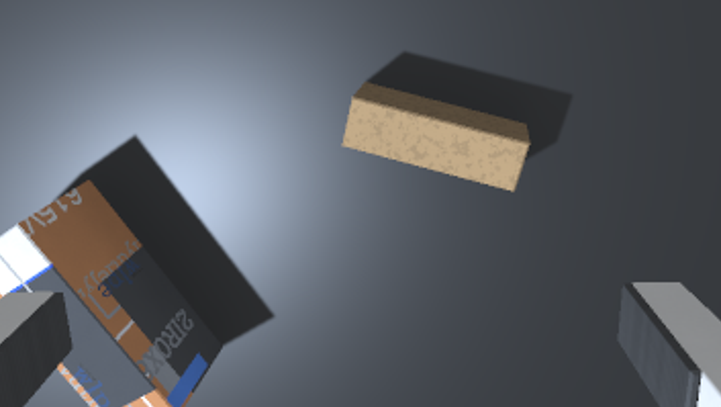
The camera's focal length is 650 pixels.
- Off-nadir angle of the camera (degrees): 25
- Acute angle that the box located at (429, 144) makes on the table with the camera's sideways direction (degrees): 12
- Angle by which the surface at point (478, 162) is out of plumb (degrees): 90
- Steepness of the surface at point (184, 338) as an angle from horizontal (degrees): 90
